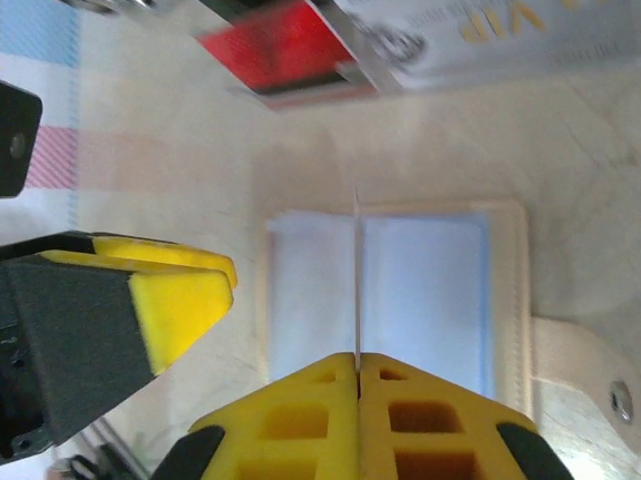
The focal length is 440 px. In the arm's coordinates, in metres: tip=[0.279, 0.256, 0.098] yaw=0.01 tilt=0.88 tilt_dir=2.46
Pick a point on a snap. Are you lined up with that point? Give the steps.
Snap: pixel (623, 400)
Where the gripper would land if it went straight down: (521, 322)
Error right in the image ~ 0.030 m
Error up in the image ~ -0.021 m
Image right, in the arm's axes = (cos(yaw), sin(yaw)) = (cos(0.01), sin(0.01)) = (1.000, 0.010)
Image up, in the arm's axes = (-sin(yaw), cos(yaw)) = (-0.010, 1.000)
Move = error right * image right + error up * image up = 0.030 * (1.000, 0.010) + (-0.021) * (-0.010, 1.000) = (0.030, -0.021) m
New position = tip + move = (0.279, 0.256) + (0.030, -0.021) = (0.309, 0.235) m
Length of the move = sqrt(0.030**2 + (-0.021)**2) = 0.037 m
Lined up (within 0.02 m)? 0.037 >= 0.02, so no
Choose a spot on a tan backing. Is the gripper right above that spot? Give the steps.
Tan backing: pixel (511, 302)
Where the gripper would land if it went straight down: (521, 322)
Error right in the image ~ -0.003 m
Error up in the image ~ 0.007 m
Image right, in the arm's axes = (cos(yaw), sin(yaw)) = (cos(0.01), sin(0.01)) = (1.000, 0.010)
Image up, in the arm's axes = (-sin(yaw), cos(yaw)) = (-0.010, 1.000)
Move = error right * image right + error up * image up = -0.003 * (1.000, 0.010) + 0.007 * (-0.010, 1.000) = (-0.003, 0.007) m
New position = tip + move = (0.279, 0.256) + (-0.003, 0.007) = (0.276, 0.263) m
Length of the move = sqrt((-0.003)**2 + 0.007**2) = 0.008 m
Lined up (within 0.02 m)? 0.008 < 0.02, so yes
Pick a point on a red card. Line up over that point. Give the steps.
Red card: pixel (292, 43)
Where the gripper would land if it went straight down: (521, 322)
Error right in the image ~ -0.080 m
Error up in the image ~ 0.115 m
Image right, in the arm's axes = (cos(yaw), sin(yaw)) = (cos(0.01), sin(0.01)) = (1.000, 0.010)
Image up, in the arm's axes = (-sin(yaw), cos(yaw)) = (-0.010, 1.000)
Move = error right * image right + error up * image up = -0.080 * (1.000, 0.010) + 0.115 * (-0.010, 1.000) = (-0.081, 0.114) m
New position = tip + move = (0.279, 0.256) + (-0.081, 0.114) = (0.198, 0.370) m
Length of the move = sqrt((-0.081)**2 + 0.114**2) = 0.140 m
Lined up before moving (within 0.02 m)? 0.140 >= 0.02, so no
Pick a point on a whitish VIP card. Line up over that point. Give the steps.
Whitish VIP card: pixel (502, 7)
Where the gripper would land if it went straight down: (521, 322)
Error right in the image ~ 0.012 m, ignoring height (the point only appears left of the landing spot because of the viewpoint)
Error up in the image ~ 0.097 m
Image right, in the arm's axes = (cos(yaw), sin(yaw)) = (cos(0.01), sin(0.01)) = (1.000, 0.010)
Image up, in the arm's axes = (-sin(yaw), cos(yaw)) = (-0.010, 1.000)
Move = error right * image right + error up * image up = 0.012 * (1.000, 0.010) + 0.097 * (-0.010, 1.000) = (0.011, 0.097) m
New position = tip + move = (0.279, 0.256) + (0.011, 0.097) = (0.290, 0.353) m
Length of the move = sqrt(0.011**2 + 0.097**2) = 0.098 m
Lined up before moving (within 0.02 m)? 0.098 >= 0.02, so no
